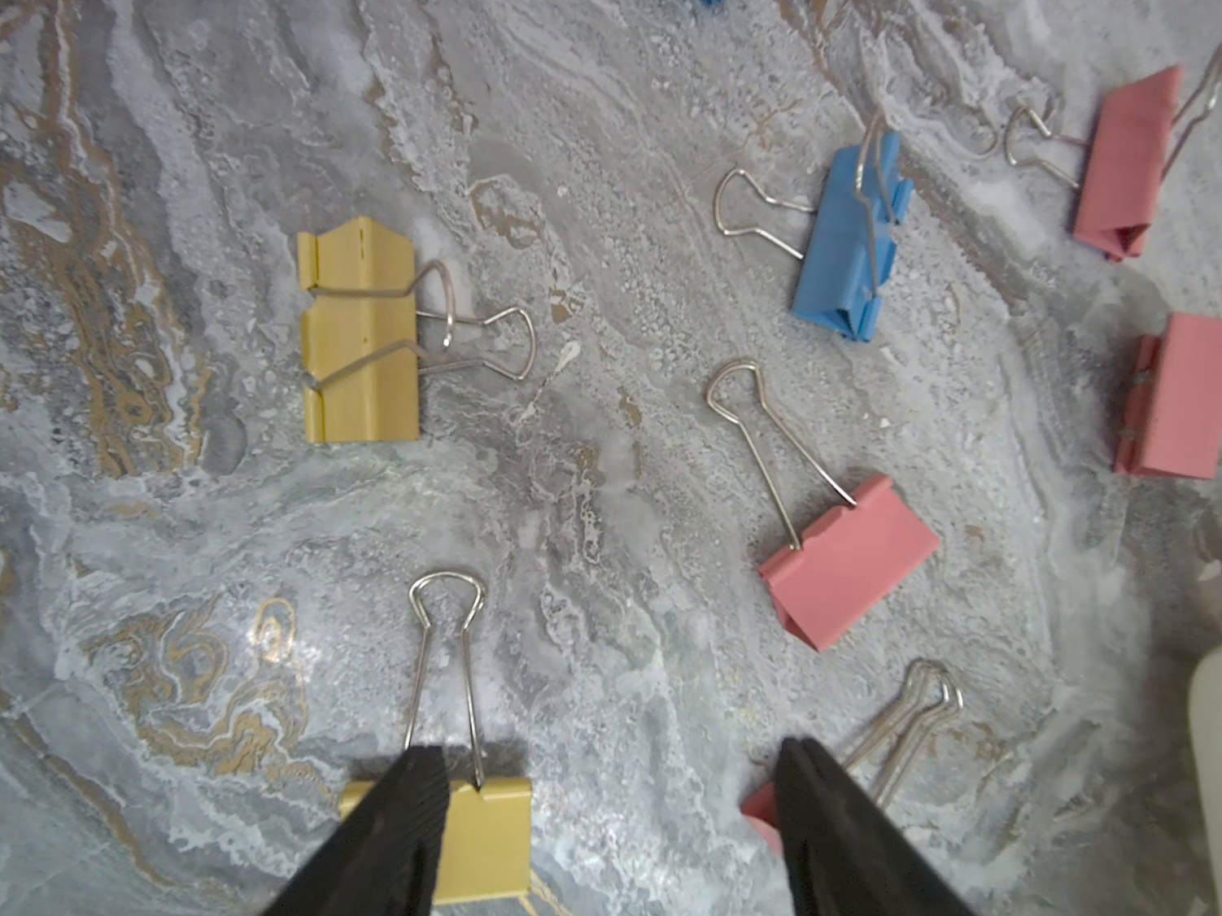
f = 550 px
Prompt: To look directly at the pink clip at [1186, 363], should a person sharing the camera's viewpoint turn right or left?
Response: Right.

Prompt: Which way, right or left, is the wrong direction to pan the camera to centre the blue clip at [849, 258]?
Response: Left.

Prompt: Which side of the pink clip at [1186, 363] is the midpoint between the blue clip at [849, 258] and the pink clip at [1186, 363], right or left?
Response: Left.

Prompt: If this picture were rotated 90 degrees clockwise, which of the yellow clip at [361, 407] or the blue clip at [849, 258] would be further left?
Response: The yellow clip.

